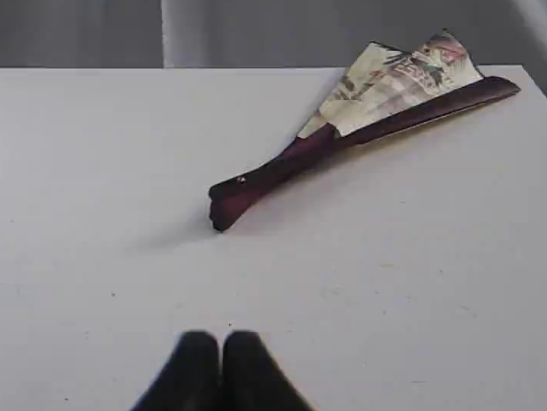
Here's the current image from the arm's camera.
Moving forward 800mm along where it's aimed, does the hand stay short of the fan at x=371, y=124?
No

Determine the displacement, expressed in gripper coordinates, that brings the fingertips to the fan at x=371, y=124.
Go 12.1cm right, 4.5cm down and 42.5cm forward.

